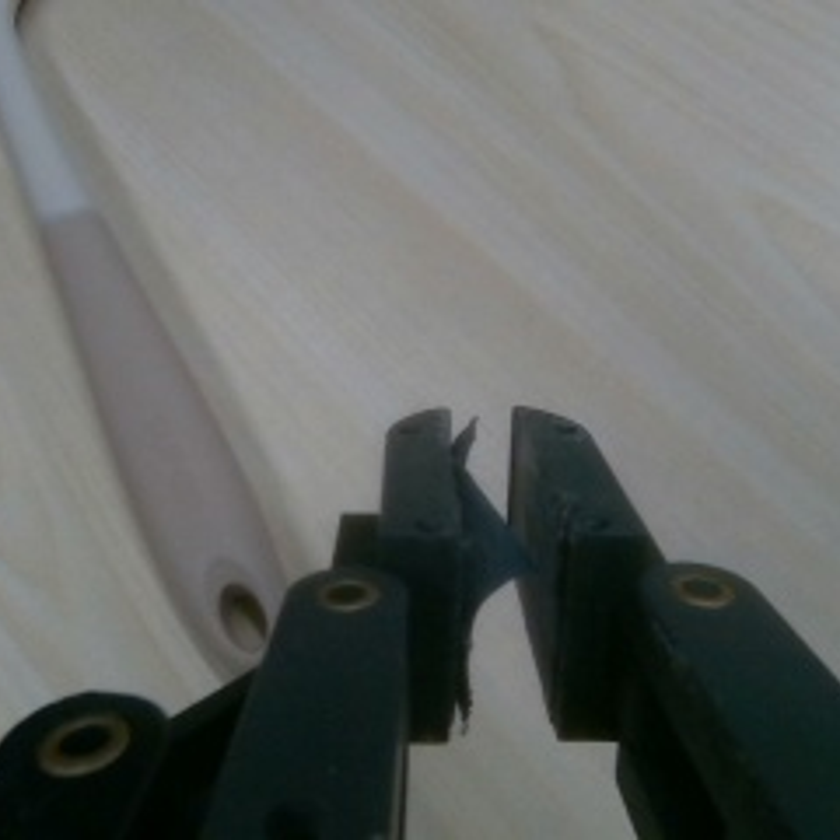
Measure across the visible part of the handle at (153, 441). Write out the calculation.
Actual span ≈ 2.4 cm
Edges: (116, 458), (212, 415)
Apparent span = √((212 - 116)² + (458 - 415)²) = 105 px
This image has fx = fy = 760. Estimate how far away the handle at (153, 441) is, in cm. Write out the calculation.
Depth = focal length · actual span / apparent span = 760 · 2.4 / 105 = 17.4 cm
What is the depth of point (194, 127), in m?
0.22
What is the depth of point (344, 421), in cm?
17.9
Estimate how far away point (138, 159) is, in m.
0.21
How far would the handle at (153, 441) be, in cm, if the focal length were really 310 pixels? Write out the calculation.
Depth = focal length · actual span / apparent span = 310 · 2.4 / 105 = 7.1 cm
